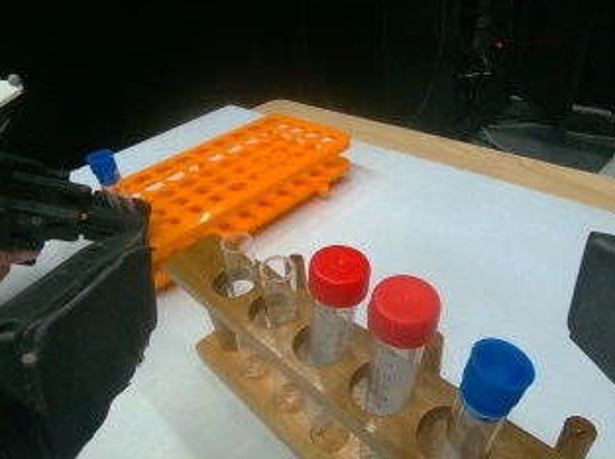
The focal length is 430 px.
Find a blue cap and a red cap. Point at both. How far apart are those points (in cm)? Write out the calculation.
Blue cap: pixel (500, 373), depth ≈ 11.3 cm
Red cap: pixel (403, 308), depth ≈ 12.4 cm
Offset across the image ≈ 2.8 cm
Depth offset = 12.4 − 11.3 = 1.1 cm
Total distance = √(offset across the image² + depth offset²) = √(2.8² + 1.1²) = 3.0 cm
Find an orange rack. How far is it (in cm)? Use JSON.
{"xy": [224, 187], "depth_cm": 36.6}
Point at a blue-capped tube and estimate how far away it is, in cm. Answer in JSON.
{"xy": [99, 159], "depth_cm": 27.0}
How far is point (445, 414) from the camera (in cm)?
14.9
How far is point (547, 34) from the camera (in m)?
1.658
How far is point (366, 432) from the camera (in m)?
0.144
